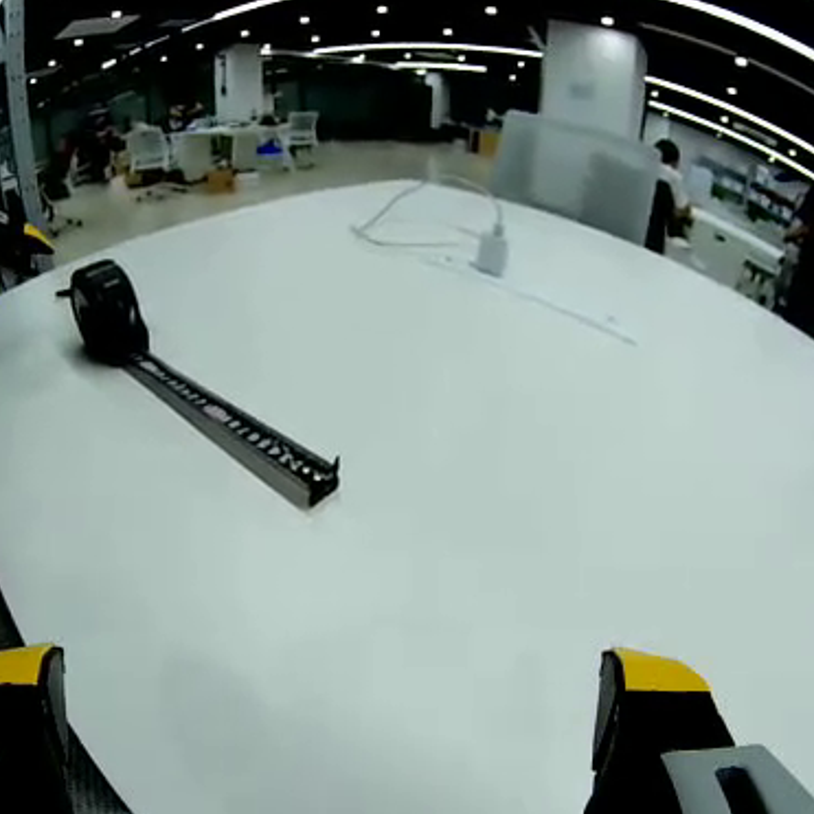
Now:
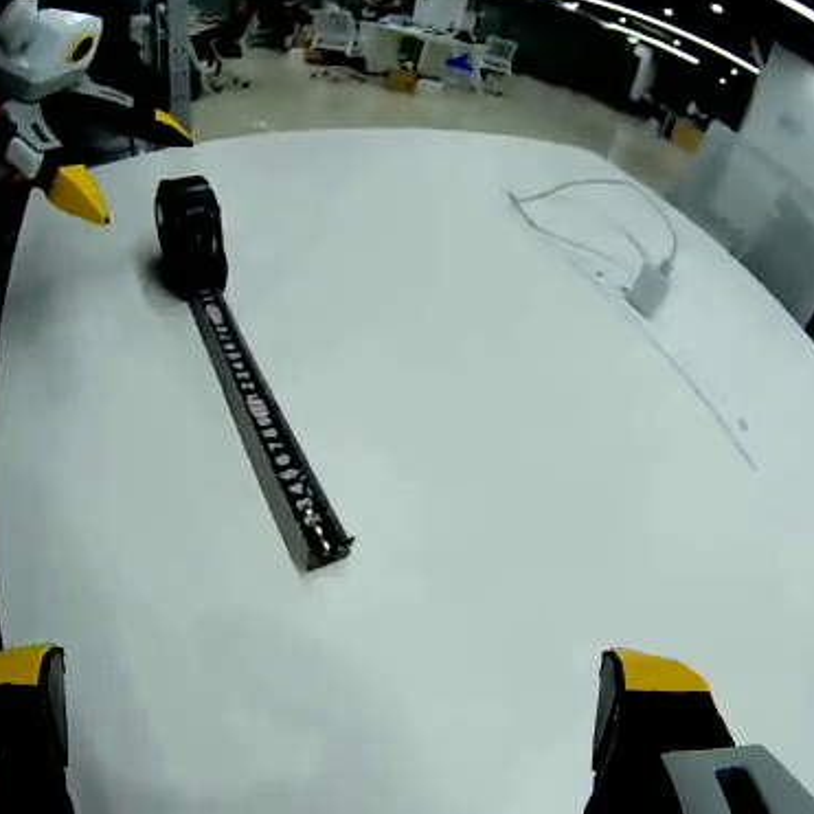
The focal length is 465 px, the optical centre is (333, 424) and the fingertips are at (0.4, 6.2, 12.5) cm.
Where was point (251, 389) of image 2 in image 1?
[204, 403]
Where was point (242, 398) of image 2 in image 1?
[199, 411]
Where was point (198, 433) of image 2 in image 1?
[166, 450]
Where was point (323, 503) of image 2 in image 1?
[301, 452]
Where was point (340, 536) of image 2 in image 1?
[325, 466]
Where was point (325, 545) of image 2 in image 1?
[316, 478]
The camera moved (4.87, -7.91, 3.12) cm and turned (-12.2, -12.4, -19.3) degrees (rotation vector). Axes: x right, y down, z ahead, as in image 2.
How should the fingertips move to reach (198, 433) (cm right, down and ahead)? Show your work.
Same point in image 1: (166, 450)
Lens distortion: small
Corrected for the turn = (166, 450) rotated by (12.2, 12.4, 19.3) degrees = (286, 314)
Shift in y = 314 − 433 = -119 px
Pixels from centre = 314 − 424 = -110 px
Depth = (focal length × move down − pixels from centre × move ahead) / shift = (465 × (-7.91) − (-110) × 3.12) / (-119) = (-3678.15 − (-343.2)) / (-119) = -3334.95 / (-119) = 28.0 cm
Right of the camera ≈ -8.4 cm
Down from the camera ≈ 0.5 cm
Offset = (right, down, depth) − fingertips = (-8.4, 0.5, 28.0) − (0.4, 6.2, 12.5) = (-8.8, -5.7, 15.5) cm
Between the fingers? no
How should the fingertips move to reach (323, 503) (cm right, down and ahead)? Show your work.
Same point in image 1: (301, 452)
Lens distortion: small
Corrected for the turn = (301, 452) rotated by (12.2, 12.4, 19.3) degrees = (410, 358)
Shift in y = 358 − 503 = -145 px
Pixels from centre = 358 − 424 = -66 px
Depth = (focal length × move down − pixels from centre × move ahead) / shift = (465 × (-7.91) − (-66) × 3.12) / (-145) = (-3678.15 − (-205.92)) / (-145) = -3472.23 / (-145) = 23.9 cm
Right of the camera = (x − centre x) × depth / focal length = (323 − 333) × 23.9 / 465 = -0.5 cm
Down from the camera = (y − centre y) × depth / focal length = (503 − 424) × 23.9 / 465 = 4.1 cm
Offset = (right, down, depth) − fingertips = (-0.5, 4.1, 23.9) − (0.4, 6.2, 12.5) = (-0.9, -2.1, 11.4) cm
Between the fingers? no
